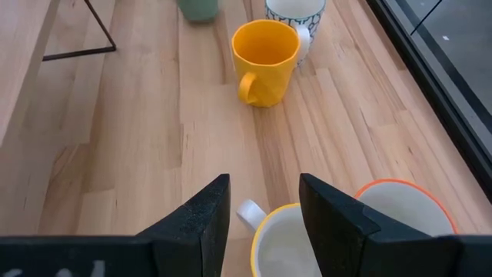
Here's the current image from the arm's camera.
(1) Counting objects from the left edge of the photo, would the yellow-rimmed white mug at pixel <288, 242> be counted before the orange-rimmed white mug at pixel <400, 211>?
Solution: yes
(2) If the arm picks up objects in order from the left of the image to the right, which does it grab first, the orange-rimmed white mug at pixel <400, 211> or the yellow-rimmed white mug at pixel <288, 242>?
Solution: the yellow-rimmed white mug
